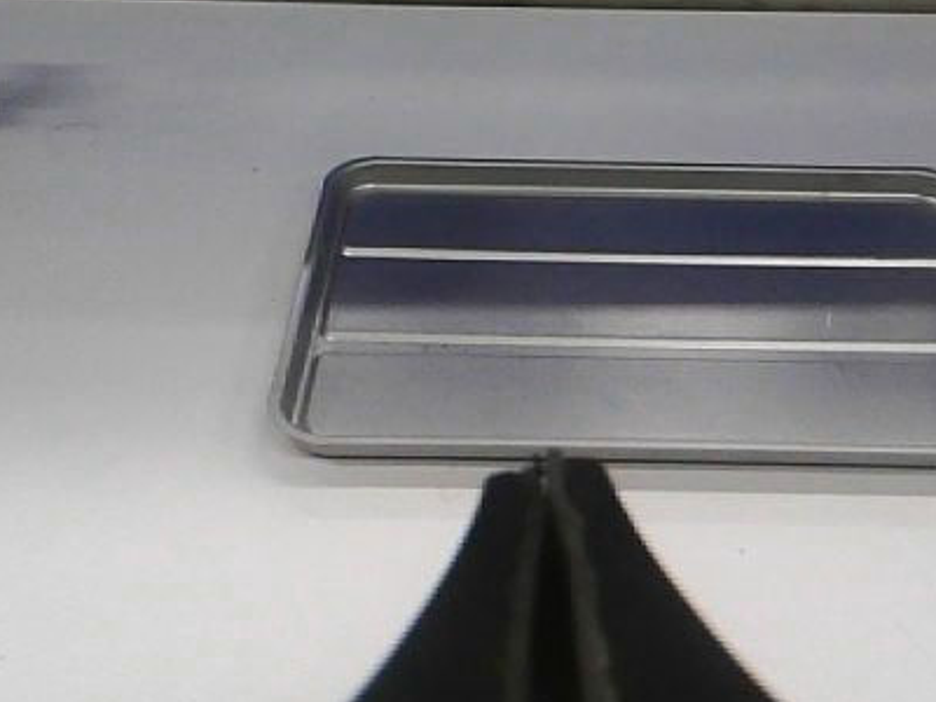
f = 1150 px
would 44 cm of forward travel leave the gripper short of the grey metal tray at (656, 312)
No
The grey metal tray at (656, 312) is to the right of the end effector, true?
Yes
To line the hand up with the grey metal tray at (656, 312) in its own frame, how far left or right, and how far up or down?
Right: 3.8 cm, then down: 8.4 cm
